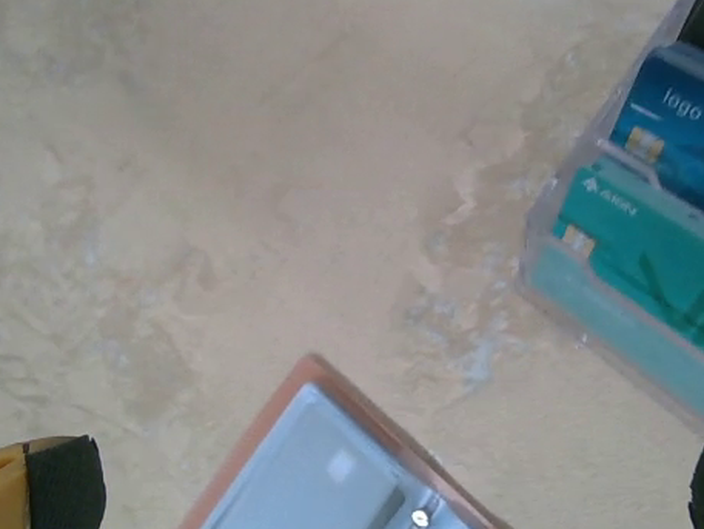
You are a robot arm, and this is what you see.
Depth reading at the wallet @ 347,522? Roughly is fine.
9 in
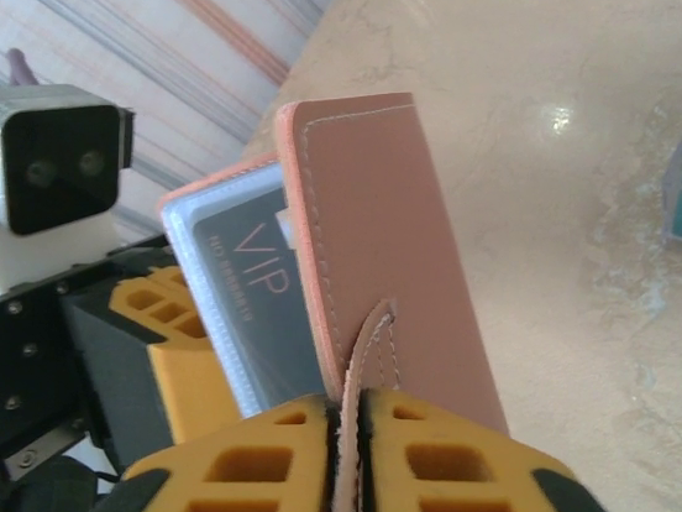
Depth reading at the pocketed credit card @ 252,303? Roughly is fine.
5 in
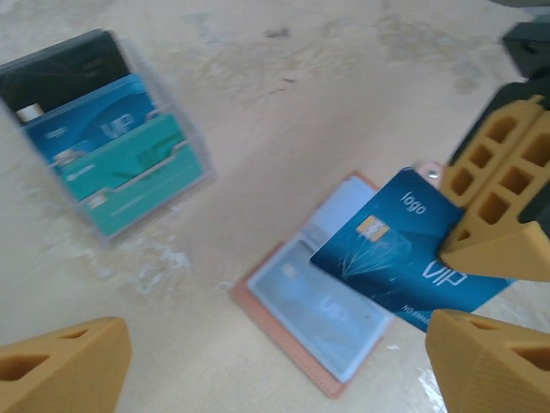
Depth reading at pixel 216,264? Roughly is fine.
10 in
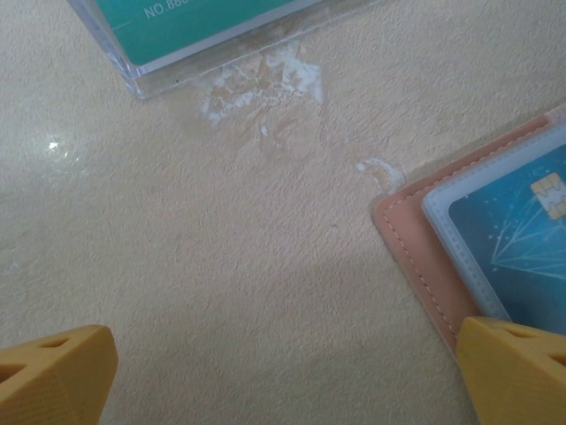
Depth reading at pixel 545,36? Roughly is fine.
4 in
